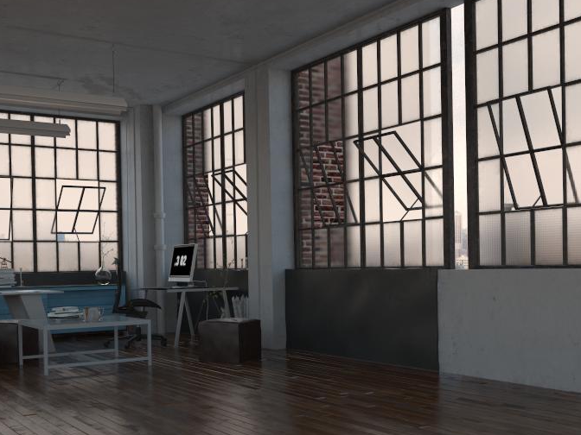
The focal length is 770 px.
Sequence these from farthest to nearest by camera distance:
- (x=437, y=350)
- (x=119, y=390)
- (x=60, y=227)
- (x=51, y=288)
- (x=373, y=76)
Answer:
(x=60, y=227)
(x=51, y=288)
(x=373, y=76)
(x=437, y=350)
(x=119, y=390)

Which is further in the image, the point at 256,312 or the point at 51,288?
the point at 51,288

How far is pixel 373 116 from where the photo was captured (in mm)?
7614

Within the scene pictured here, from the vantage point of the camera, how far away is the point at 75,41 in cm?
810

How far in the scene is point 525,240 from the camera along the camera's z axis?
19.4 ft

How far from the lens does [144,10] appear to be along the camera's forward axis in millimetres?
7138

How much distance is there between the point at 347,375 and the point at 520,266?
1.70 metres

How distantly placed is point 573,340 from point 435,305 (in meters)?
1.45

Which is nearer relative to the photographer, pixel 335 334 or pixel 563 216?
pixel 563 216

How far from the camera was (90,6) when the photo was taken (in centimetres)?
703

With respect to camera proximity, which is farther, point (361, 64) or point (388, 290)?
point (361, 64)

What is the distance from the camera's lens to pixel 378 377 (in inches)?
246

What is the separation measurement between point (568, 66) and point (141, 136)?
272 inches

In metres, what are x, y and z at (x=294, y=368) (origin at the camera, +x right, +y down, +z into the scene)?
(0.03, 1.39, 6.99)

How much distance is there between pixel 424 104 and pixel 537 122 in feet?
4.66

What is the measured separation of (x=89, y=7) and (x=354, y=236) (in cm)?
327

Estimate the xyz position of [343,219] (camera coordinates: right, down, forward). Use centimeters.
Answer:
(57, 2, 825)

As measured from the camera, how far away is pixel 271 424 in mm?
4521

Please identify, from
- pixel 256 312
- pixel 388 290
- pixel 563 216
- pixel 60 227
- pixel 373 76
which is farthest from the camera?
pixel 60 227

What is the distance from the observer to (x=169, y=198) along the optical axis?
445 inches

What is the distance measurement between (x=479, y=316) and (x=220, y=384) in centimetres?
217

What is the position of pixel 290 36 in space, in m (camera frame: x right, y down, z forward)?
(0.01, -1.82, 7.92)

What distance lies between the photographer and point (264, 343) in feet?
28.7
